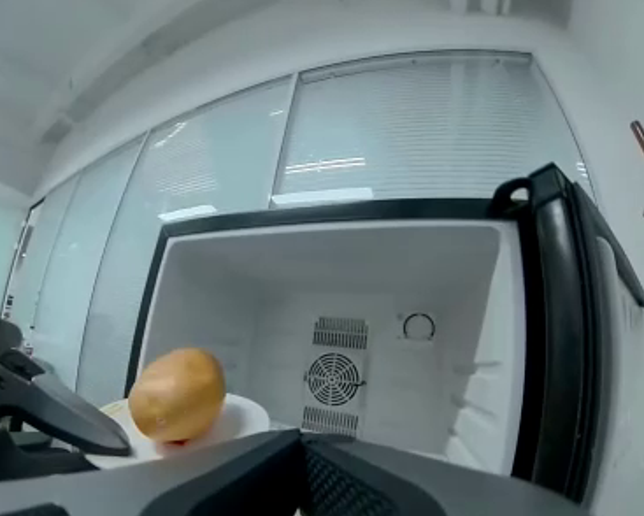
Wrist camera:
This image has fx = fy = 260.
depth from camera for the round fan vent @ (336, 378)
Measure in m. Number only.
0.375
depth from camera for the spot at pixel (207, 148)
Measure in m. Number only.
1.220
depth from camera for the food @ (174, 394)
Measure in m. Number only.
0.138
